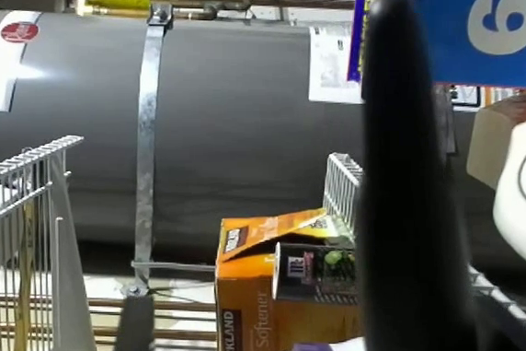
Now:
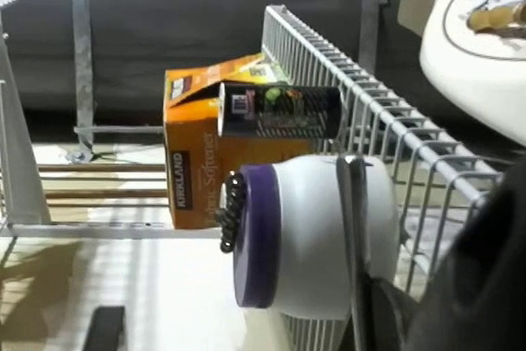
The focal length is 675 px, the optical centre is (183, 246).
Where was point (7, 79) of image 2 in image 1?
[65, 216]
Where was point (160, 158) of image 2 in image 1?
[216, 297]
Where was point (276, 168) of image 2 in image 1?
[334, 349]
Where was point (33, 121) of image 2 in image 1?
[92, 252]
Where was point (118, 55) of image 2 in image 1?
[179, 193]
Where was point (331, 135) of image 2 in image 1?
hidden
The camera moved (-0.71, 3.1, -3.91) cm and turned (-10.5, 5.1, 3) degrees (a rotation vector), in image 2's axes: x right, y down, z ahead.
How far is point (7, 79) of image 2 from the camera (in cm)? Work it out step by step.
Same point in image 1: (65, 216)
Lens distortion: small
Without the rotation = (65, 216) rotated by (10.5, -5.1, -3) degrees = (-7, 96)
Parallax in y = 96 - 79 = 17 px
Pixels from centre = 96 - 246 = -150 px
Depth = (focal length × move down - pixels from centre × move ahead) / parallax = (675 × 3.1 - (-150) × (-3.91)) / 17 = (2092.5 - 586.5) / 17 = 1506 / 17 = 88.6 cm
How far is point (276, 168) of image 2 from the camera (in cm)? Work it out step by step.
Same point in image 1: (334, 349)
Lens distortion: small
Without the rotation = (334, 349) rotated by (10.5, -5.1, -3) degrees = (273, 218)
Parallax in y = 218 - 168 = 50 px
Pixels from centre = 218 - 246 = -28 px
Depth = (focal length × move down - pixels from centre × move ahead) / parallax = (675 × 3.1 - (-28) × (-3.91)) / 50 = (2092.5 - 109.48) / 50 = 1983.02 / 50 = 39.7 cm
